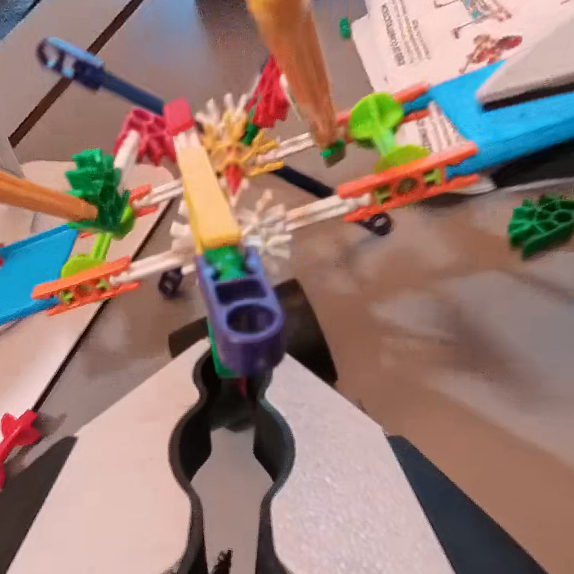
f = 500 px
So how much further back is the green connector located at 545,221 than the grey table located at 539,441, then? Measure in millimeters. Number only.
55
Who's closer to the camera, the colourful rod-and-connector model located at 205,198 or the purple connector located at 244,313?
purple connector
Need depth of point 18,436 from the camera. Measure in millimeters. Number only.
206
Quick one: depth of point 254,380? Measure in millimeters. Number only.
114
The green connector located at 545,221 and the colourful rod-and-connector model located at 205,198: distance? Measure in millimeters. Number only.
153
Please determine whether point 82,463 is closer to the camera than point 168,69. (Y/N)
Y
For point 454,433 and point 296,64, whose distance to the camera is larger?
point 454,433
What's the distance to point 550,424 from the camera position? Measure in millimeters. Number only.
173
